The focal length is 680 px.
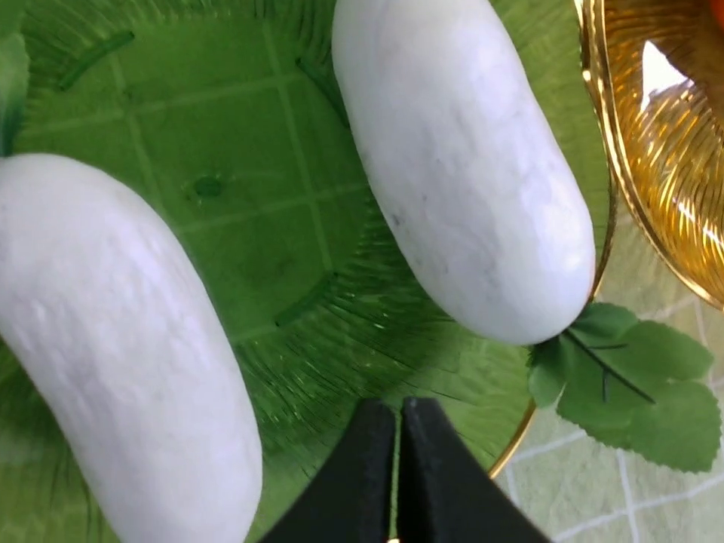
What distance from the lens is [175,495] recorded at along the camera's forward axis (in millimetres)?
179

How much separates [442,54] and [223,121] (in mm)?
77

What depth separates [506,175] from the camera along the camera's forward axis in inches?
7.45

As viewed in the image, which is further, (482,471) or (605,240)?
(605,240)

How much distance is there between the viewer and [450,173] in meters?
0.189

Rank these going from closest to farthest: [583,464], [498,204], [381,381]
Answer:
[498,204]
[381,381]
[583,464]

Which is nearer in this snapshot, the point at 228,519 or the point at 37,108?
the point at 228,519

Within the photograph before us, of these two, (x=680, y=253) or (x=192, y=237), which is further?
(x=680, y=253)

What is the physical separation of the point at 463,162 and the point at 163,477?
0.115 meters

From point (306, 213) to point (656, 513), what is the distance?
19.4 centimetres

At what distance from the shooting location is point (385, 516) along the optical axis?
86 millimetres

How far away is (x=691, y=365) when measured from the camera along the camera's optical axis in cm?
20.1

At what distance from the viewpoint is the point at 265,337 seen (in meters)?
0.234

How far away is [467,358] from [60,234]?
0.444 feet

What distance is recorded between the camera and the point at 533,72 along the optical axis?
22.1 cm

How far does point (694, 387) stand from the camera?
0.197m

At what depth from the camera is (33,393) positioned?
0.713 feet

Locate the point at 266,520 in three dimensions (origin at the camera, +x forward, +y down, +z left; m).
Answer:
(0.236, 0.086, 0.033)

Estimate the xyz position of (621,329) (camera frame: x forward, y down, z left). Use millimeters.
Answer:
(210, 18, -81)

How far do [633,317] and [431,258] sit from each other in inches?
2.65

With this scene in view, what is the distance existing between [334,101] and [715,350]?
0.187 metres

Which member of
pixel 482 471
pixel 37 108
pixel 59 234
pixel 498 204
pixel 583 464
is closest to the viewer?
pixel 482 471

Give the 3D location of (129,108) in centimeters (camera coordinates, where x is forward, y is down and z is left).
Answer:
(21.6, -5.1, 7.2)
